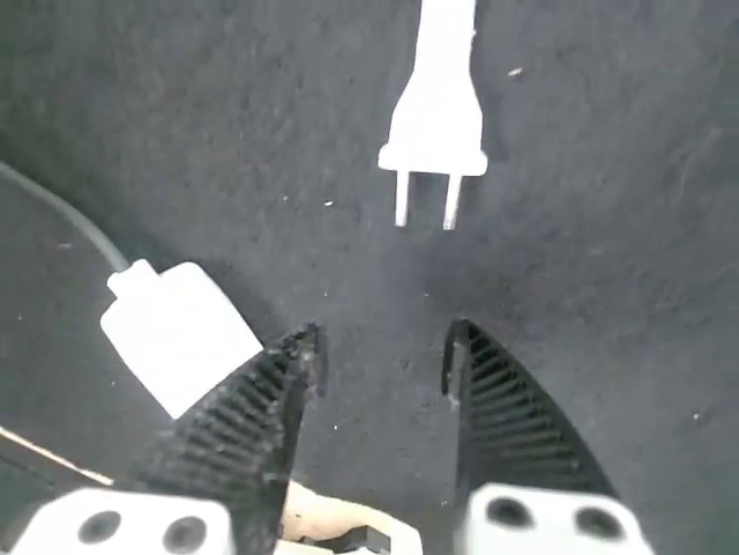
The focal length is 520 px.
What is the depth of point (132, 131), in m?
0.130
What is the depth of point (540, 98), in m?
0.122
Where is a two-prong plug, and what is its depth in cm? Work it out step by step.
Location: (438, 116)
Endpoints: (393, 115), (482, 115)
Apparent size = 482 − 393 = 89 px
Actual size ≈ 2.1 cm
Distance from the camera = focal length × actual size ÷ apparent size = 520 × 2.1 ÷ 89 = 12.3 cm
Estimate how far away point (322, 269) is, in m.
0.148
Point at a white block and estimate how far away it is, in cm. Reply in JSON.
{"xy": [179, 335], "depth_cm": 14.7}
